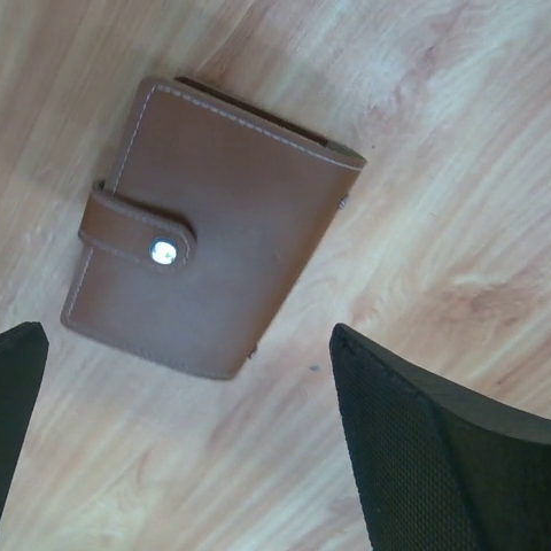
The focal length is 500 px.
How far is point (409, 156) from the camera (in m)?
0.17
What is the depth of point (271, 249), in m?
0.17
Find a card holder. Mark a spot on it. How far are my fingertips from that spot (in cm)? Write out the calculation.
Where the fingertips would meet: pixel (182, 337), depth ≈ 14.9 cm
Card holder: pixel (211, 209), depth ≈ 16.6 cm
Forward = object depth - fingertip depth = 16.6 - 14.9 = 1.7 cm
Right of the fingertips ≈ 0.9 cm
Down from the fingertips ≈ -4.1 cm
Distance = √(forward² + right² + down²) = √(1.7² + 0.9² + (-4.1)²) = 4.5 cm
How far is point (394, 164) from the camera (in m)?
0.18
